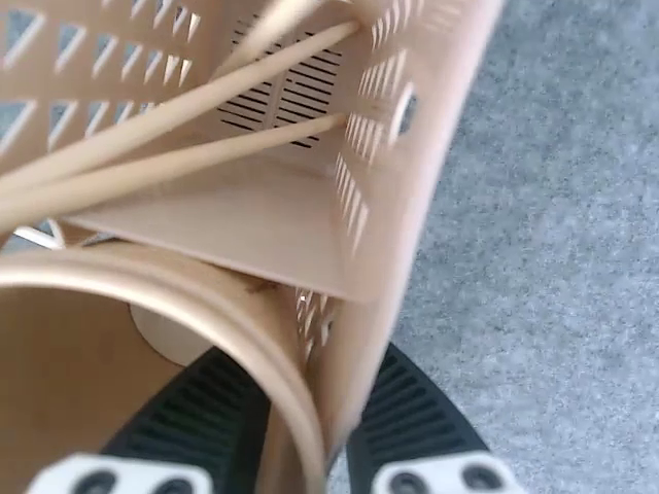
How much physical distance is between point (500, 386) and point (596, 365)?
54 mm

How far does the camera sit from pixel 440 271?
24.0 cm

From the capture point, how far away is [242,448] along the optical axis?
0.295 feet

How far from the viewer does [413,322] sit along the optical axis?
249 millimetres

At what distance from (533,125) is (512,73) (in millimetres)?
26

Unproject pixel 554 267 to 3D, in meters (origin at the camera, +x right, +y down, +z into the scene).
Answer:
(0.117, 0.012, 0.240)

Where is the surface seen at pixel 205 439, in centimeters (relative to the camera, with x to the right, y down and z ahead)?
(-2.2, 3.6, 8.6)

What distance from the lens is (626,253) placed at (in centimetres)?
23.9

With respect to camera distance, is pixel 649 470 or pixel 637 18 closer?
pixel 637 18

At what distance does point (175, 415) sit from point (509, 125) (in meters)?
0.190

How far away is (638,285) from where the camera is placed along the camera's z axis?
246 mm

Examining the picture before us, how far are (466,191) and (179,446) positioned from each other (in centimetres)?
18.2

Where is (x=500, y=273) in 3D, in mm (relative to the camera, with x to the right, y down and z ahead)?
(90, 16, 241)

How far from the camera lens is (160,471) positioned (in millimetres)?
74

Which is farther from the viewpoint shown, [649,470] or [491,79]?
[649,470]

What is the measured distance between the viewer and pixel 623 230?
0.768 ft

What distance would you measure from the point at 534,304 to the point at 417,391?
17.4 centimetres

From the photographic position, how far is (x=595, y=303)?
24.9 cm

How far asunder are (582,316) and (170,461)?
0.237 m

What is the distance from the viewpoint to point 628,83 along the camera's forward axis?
21.1 centimetres
